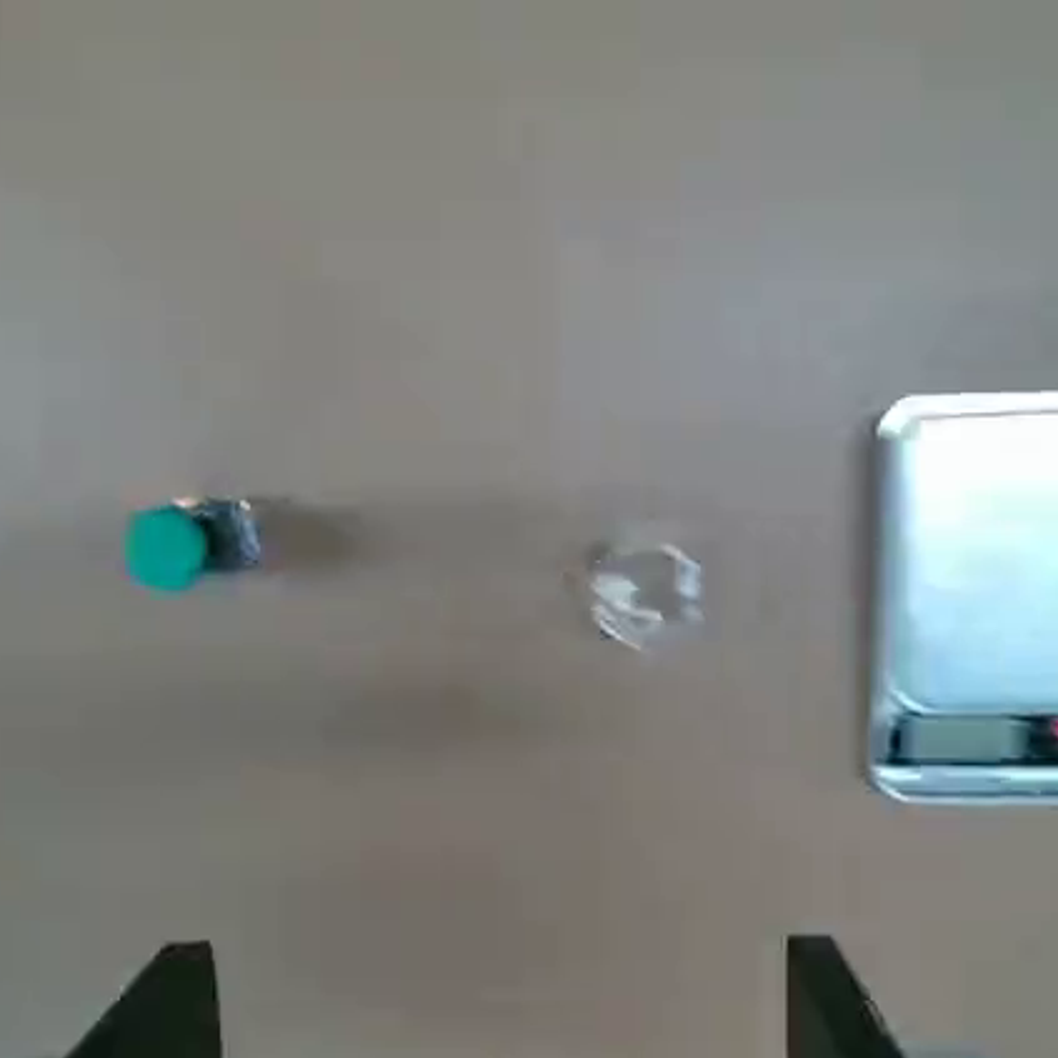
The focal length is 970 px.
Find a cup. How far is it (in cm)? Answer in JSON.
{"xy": [641, 594], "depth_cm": 50.2}
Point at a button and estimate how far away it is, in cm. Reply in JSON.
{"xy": [178, 549], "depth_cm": 43.6}
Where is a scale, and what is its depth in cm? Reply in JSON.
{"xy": [1041, 594], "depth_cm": 45.9}
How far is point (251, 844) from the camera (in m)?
0.545
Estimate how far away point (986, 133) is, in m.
0.449
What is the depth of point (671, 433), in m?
0.486
